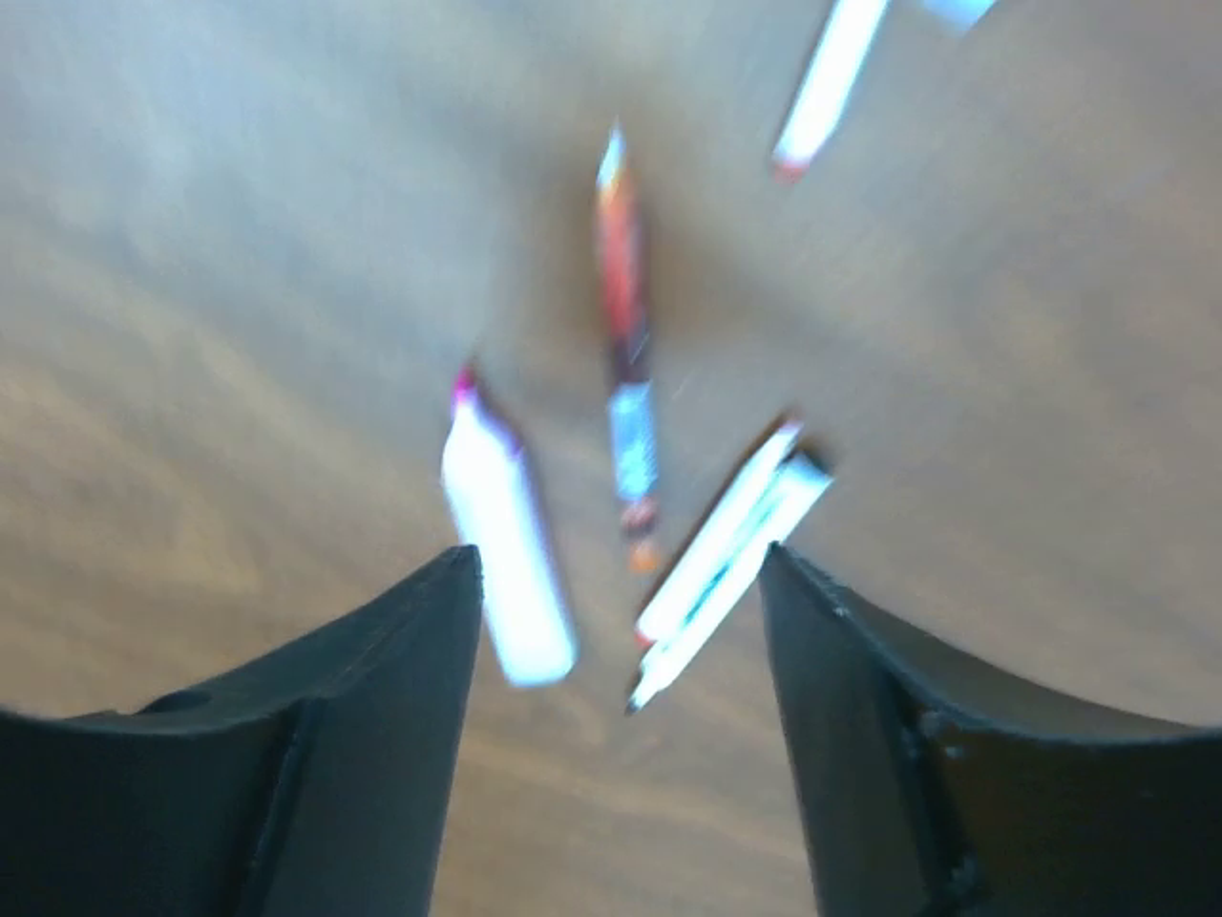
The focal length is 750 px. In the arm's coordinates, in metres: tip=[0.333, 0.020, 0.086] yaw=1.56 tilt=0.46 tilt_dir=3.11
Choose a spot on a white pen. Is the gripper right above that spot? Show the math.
White pen: pixel (808, 106)
Where the gripper would land: (618, 436)
Error right in the picture ≈ 0.045 m
Error up in the picture ≈ 0.084 m
Picture right, in the arm's axes = (cos(yaw), sin(yaw)) = (cos(1.56), sin(1.56)) = (0.011, 1.000)
Picture up, in the arm's axes = (-sin(yaw), cos(yaw)) = (-1.000, 0.011)
Move = error right · picture right + error up · picture up = 0.045 · (0.011, 1.000) + 0.084 · (-1.000, 0.011) = (-0.084, 0.046) m
New position = tip + move = (0.333, 0.020) + (-0.084, 0.046) = (0.249, 0.066) m
Length of the move = √((-0.084)² + 0.046²) = 0.096 m
Lined up (within 0.02 m)? 0.096 ≥ 0.02, so no
